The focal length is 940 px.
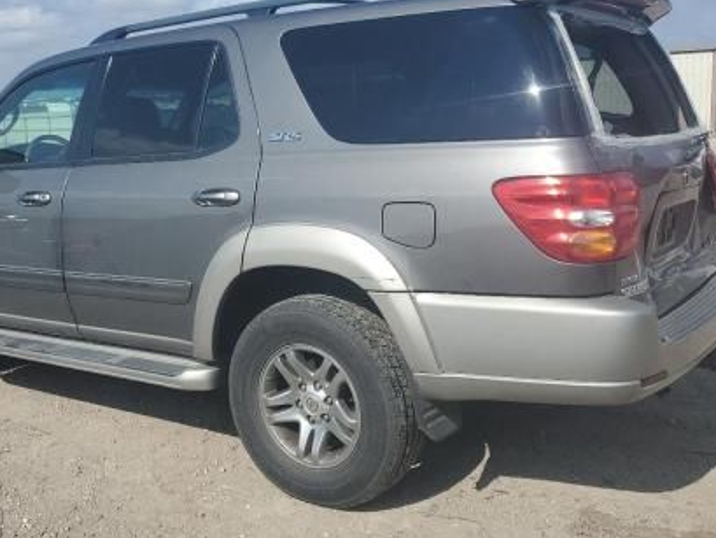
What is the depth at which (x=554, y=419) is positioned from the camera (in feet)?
15.2

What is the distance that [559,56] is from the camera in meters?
3.29

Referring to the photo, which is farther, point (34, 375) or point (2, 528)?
point (34, 375)

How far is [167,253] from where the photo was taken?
13.1 ft

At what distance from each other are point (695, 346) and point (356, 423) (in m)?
1.30

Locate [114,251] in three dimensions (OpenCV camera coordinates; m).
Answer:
(-1.10, -0.08, 4.17)

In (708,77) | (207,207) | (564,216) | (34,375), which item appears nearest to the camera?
(564,216)

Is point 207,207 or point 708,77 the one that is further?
point 708,77

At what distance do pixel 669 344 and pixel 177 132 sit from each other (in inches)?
86.5

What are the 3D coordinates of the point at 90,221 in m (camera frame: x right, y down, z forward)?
(-1.24, -0.22, 4.26)

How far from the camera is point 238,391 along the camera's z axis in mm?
3840

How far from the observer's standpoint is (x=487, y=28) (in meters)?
3.37

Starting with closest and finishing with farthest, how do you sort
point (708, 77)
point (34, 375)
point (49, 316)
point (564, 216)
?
point (564, 216), point (49, 316), point (34, 375), point (708, 77)

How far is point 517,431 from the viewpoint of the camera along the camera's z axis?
4.49m

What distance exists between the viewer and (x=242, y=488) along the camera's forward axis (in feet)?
12.9

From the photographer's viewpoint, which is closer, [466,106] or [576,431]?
[466,106]

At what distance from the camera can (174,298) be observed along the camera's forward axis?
4002mm

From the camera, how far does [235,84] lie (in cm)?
391

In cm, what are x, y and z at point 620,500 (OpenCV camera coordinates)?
(103, 91, 379)

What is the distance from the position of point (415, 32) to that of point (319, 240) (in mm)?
862

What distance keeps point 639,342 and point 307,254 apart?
1218mm

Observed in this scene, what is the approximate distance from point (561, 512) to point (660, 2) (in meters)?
2.23

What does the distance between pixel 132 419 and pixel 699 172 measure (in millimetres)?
2916
